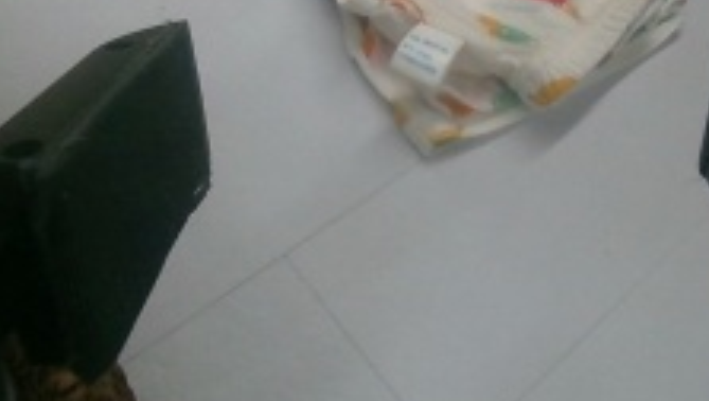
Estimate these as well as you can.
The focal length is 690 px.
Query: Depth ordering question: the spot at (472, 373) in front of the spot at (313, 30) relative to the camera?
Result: Yep
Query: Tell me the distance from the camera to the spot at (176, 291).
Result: Approximately 25.2 cm
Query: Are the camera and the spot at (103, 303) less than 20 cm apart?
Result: Yep
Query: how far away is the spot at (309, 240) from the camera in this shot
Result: Approximately 26.3 cm
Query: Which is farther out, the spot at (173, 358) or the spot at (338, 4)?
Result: The spot at (338, 4)
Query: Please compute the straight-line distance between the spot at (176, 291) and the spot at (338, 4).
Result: Approximately 15.1 cm
